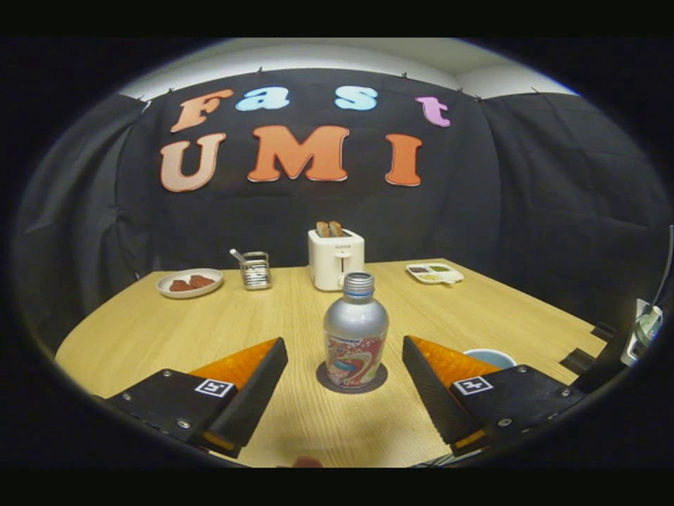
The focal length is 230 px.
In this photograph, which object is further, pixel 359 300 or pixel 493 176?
pixel 493 176

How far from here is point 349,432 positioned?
160 millimetres

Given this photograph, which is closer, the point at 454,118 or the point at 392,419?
the point at 392,419

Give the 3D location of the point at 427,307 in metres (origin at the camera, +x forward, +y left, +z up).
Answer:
(0.449, -0.192, -0.131)

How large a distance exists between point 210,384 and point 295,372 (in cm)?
21.8

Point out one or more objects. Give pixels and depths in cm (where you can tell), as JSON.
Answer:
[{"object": "light blue cup", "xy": [492, 358]}, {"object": "wooden table", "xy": [163, 330], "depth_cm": 31.1}, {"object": "dark round coaster", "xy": [325, 380], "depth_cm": 24.3}, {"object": "white toaster", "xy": [335, 258], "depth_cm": 52.4}, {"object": "metal holder", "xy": [255, 270], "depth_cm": 51.5}, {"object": "small divided tray", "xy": [434, 273], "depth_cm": 64.4}]

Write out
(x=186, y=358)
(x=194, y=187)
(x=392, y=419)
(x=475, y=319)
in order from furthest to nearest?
(x=194, y=187) > (x=475, y=319) > (x=186, y=358) > (x=392, y=419)

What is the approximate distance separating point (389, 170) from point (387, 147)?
0.10 metres

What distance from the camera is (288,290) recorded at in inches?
21.01

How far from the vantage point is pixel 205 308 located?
1.363 feet

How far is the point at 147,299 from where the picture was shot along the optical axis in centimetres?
41.9

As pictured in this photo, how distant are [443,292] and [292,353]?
41.0 centimetres

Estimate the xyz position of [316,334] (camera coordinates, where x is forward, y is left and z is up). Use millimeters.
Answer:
(352, 34, -151)

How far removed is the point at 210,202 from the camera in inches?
26.87

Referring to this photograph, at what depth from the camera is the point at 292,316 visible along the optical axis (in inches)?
16.18

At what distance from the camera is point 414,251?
862mm

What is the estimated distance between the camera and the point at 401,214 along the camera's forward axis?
2.663 feet

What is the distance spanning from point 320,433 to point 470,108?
1.33 m
